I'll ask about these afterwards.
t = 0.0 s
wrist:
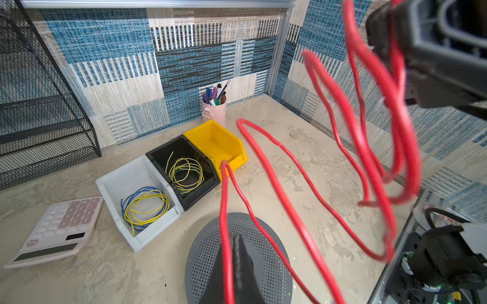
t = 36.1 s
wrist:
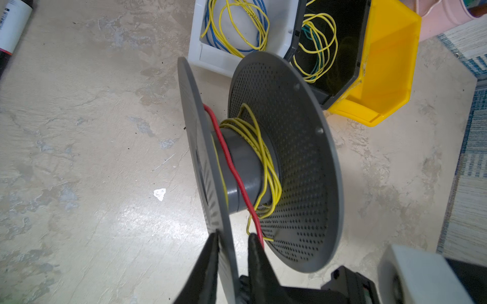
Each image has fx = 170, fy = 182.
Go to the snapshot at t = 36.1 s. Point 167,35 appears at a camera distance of 0.248 m.
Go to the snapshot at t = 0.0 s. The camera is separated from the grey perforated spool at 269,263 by 0.331 m.
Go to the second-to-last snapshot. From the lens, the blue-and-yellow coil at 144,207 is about 0.439 m away.
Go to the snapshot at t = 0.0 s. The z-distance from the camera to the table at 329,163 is 0.622 m.
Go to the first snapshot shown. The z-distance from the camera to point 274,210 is 0.477 m.
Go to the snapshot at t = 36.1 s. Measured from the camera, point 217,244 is 0.085 m away.
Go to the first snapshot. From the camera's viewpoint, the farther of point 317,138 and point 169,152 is point 317,138.
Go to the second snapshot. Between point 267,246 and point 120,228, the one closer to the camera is point 120,228.
